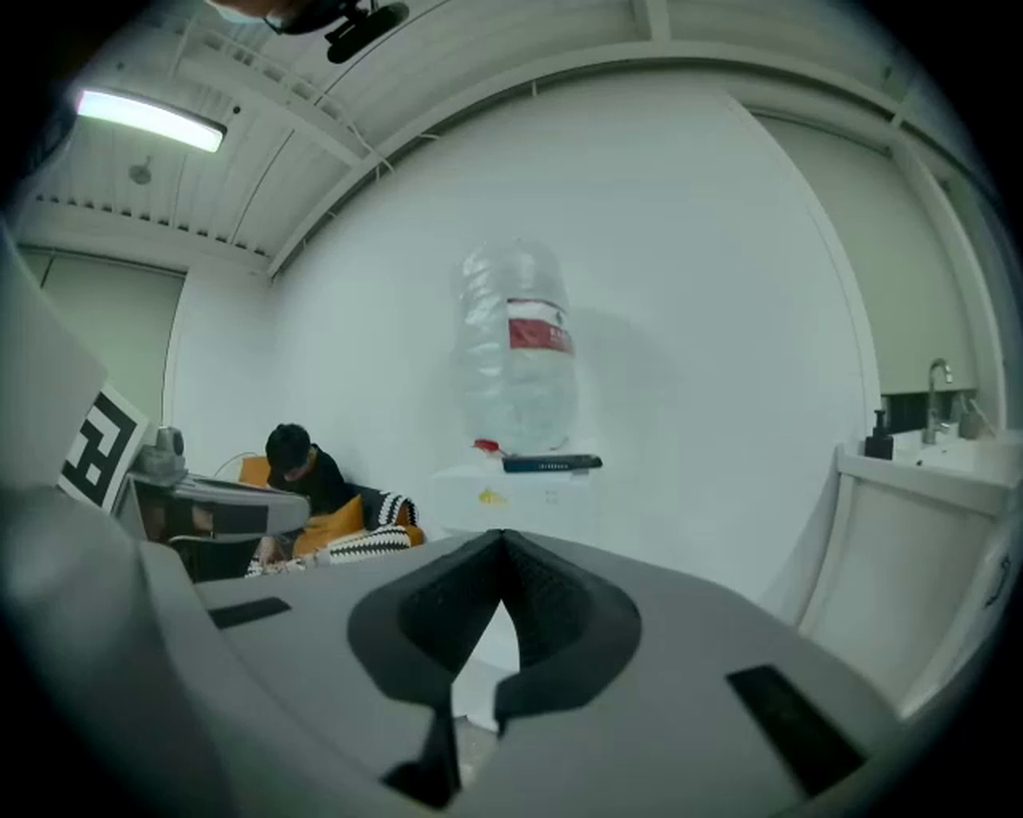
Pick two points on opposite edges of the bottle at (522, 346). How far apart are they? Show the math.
Real span ≈ 23.7 cm
Endpoints: (456, 352), (570, 343)
Apparent span = √((570 - 456)² + (352 - 343)²) = 114 px
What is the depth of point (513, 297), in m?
0.432
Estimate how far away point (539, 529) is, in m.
0.360
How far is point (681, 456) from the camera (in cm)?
53.0
